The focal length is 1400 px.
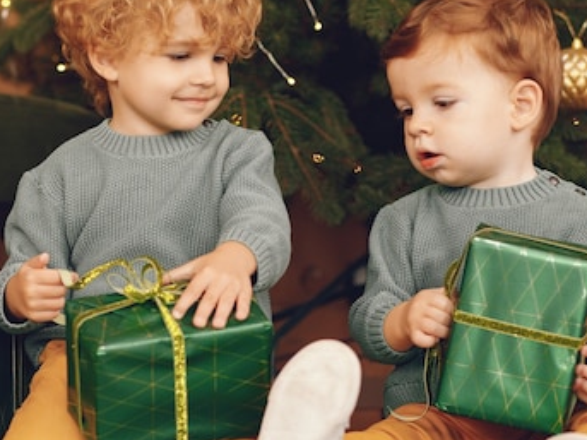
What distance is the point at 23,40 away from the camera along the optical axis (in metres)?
2.45

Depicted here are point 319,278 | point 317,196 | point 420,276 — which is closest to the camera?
point 420,276

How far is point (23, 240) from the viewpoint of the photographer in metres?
1.78

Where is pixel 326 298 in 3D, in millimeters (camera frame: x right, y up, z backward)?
(65, -157, -2809)

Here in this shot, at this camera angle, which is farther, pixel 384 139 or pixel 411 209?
pixel 384 139

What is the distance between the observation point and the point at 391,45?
1760mm

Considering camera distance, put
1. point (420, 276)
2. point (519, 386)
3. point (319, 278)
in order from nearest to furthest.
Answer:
point (519, 386)
point (420, 276)
point (319, 278)

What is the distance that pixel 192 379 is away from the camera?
1.48 metres

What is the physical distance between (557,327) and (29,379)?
70 cm

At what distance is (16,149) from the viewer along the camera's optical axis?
7.49 ft

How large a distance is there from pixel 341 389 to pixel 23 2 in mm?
1412

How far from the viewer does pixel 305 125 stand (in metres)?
2.24

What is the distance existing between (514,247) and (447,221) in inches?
11.1

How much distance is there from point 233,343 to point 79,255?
0.36 metres

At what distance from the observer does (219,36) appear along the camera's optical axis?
1776 mm

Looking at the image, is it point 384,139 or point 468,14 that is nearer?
point 468,14

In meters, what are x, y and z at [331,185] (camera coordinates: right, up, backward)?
(0.06, 0.05, -2.22)

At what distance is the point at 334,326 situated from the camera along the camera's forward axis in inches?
119

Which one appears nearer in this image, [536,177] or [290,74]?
[536,177]

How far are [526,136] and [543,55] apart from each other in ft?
0.33

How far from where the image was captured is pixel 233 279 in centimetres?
154

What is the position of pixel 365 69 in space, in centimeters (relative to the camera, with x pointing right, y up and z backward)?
(13, 26, -247)

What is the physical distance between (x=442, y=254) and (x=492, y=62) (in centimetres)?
24
